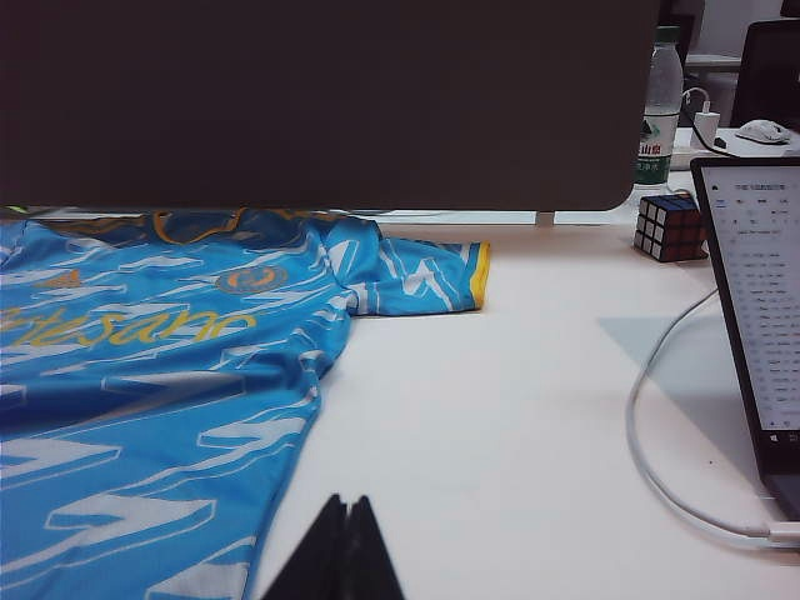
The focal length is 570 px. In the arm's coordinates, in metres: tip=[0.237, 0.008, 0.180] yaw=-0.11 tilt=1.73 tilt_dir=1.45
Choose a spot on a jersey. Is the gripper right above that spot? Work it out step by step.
Jersey: at (151, 376)
Spot straight below the gripper: below the picture
Error right in the picture ≈ -0.176 m
Error up in the picture ≈ 0.271 m
Picture right, in the arm's axes = (cos(yaw), sin(yaw)) = (cos(-0.11), sin(-0.11)) = (0.994, -0.110)
Picture up, in the arm's axes = (-sin(yaw), cos(yaw)) = (0.110, 0.994)
Move = error right * picture right + error up * picture up = -0.176 * (0.994, -0.110) + 0.271 * (0.110, 0.994) = (-0.145, 0.289) m
Target = tip + move = (0.237, 0.008) + (-0.145, 0.289) = (0.092, 0.297) m
Distance to move = sqrt((-0.145)^2 + 0.289^2) = 0.323 m
Lined up (within 0.02 m)? 0.323 >= 0.02, so no
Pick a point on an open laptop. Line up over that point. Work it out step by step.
Open laptop: at (756, 314)
Spot straight below the gripper: below the picture
Error right in the picture ≈ 0.203 m
Error up in the picture ≈ 0.224 m
Picture right, in the arm's axes = (cos(yaw), sin(yaw)) = (cos(-0.11), sin(-0.11)) = (0.994, -0.110)
Picture up, in the arm's axes = (-sin(yaw), cos(yaw)) = (0.110, 0.994)
Move = error right * picture right + error up * picture up = 0.203 * (0.994, -0.110) + 0.224 * (0.110, 0.994) = (0.226, 0.200) m
Target = tip + move = (0.237, 0.008) + (0.226, 0.200) = (0.463, 0.208) m
Distance to move = sqrt(0.226^2 + 0.200^2) = 0.302 m
Lined up already (within 0.02 m)? 0.302 >= 0.02, so no
